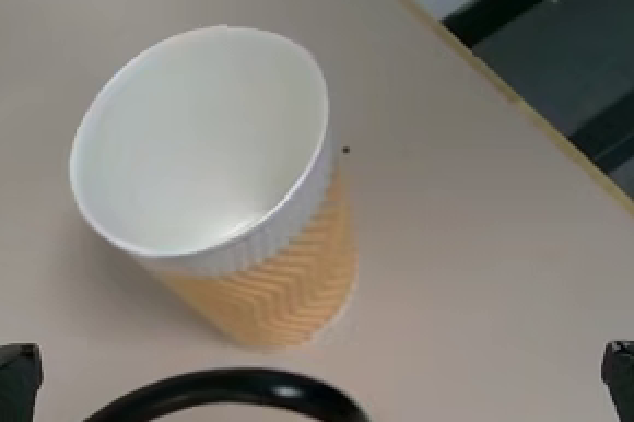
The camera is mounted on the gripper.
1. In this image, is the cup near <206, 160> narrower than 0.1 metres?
yes
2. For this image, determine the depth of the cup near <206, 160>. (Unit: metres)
0.252 metres from the camera.
